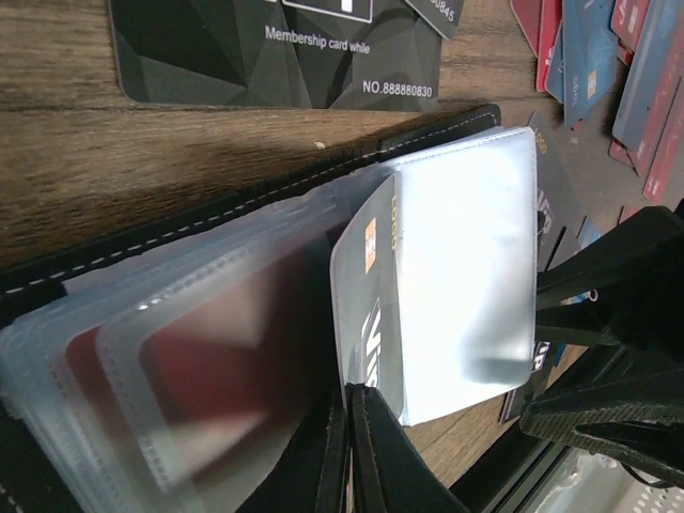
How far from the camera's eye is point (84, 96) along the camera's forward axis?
66 mm

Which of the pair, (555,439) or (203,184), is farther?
(555,439)

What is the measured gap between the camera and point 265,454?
97mm

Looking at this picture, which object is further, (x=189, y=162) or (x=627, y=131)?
(x=627, y=131)

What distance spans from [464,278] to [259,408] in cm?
7.2

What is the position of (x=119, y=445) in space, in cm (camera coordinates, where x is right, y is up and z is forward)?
(-4.0, -3.3, 7.4)

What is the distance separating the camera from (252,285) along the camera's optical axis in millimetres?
84

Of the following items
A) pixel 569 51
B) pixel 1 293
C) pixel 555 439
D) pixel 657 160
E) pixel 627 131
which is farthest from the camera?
pixel 657 160

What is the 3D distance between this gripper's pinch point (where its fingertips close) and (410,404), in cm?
5.1

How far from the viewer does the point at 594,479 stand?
42.0cm

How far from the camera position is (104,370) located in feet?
0.223

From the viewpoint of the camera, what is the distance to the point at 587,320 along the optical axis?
0.583 feet

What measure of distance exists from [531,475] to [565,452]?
0.210 feet

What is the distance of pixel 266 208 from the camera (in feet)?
0.302

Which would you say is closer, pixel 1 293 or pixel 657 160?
pixel 1 293

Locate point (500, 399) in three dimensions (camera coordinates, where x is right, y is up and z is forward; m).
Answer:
(0.081, -0.073, 0.218)

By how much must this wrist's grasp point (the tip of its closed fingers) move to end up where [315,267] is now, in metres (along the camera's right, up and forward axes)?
(-0.008, 0.033, 0.002)

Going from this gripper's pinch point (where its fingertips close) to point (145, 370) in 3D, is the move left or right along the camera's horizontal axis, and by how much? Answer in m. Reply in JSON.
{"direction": "left", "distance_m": 0.035}

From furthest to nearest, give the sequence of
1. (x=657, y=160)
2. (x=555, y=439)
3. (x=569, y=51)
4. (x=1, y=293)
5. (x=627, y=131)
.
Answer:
1. (x=657, y=160)
2. (x=627, y=131)
3. (x=569, y=51)
4. (x=555, y=439)
5. (x=1, y=293)

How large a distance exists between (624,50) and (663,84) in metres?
0.080

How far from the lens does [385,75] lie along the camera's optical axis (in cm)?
10.6

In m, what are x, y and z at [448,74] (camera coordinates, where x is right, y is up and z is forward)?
(0.030, 0.055, 0.124)

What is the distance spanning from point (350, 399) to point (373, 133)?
67 mm

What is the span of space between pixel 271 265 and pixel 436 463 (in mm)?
145

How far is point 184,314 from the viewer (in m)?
0.075

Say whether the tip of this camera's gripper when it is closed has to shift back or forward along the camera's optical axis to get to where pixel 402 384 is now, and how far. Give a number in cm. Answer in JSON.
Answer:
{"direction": "forward", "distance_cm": 4.0}

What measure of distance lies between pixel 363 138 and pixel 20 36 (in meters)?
0.070
